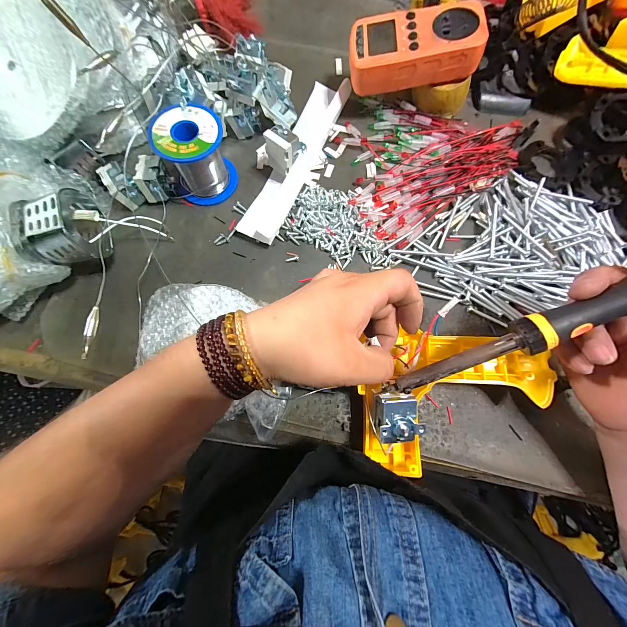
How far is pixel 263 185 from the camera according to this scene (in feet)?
1.008

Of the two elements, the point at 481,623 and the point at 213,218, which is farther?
the point at 213,218

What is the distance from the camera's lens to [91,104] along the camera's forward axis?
0.254m

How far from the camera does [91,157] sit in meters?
0.282

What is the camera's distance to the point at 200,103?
0.855ft

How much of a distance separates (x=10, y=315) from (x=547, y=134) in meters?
0.604

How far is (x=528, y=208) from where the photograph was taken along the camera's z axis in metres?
0.279

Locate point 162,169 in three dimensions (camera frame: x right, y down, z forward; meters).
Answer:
(-0.154, -0.148, 0.279)

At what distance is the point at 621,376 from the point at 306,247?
0.261 meters

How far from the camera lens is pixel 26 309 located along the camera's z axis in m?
0.261

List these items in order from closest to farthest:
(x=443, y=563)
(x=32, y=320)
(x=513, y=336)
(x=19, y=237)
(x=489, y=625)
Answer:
1. (x=489, y=625)
2. (x=443, y=563)
3. (x=513, y=336)
4. (x=19, y=237)
5. (x=32, y=320)

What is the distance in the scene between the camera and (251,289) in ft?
0.903

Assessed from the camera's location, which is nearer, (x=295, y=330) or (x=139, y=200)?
(x=295, y=330)

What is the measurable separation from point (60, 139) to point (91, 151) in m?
0.024

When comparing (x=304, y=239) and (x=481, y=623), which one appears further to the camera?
(x=304, y=239)

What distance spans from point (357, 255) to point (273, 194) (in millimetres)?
114

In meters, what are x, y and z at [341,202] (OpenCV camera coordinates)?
(0.030, -0.118, 0.291)

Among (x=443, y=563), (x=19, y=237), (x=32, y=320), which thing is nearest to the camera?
(x=443, y=563)

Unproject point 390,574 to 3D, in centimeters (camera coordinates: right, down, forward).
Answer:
(4.2, 14.2, 14.9)

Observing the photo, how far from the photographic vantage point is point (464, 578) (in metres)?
0.145

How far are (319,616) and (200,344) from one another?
0.481 feet

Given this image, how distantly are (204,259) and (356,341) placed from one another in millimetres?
200

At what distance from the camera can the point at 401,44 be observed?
0.271 meters
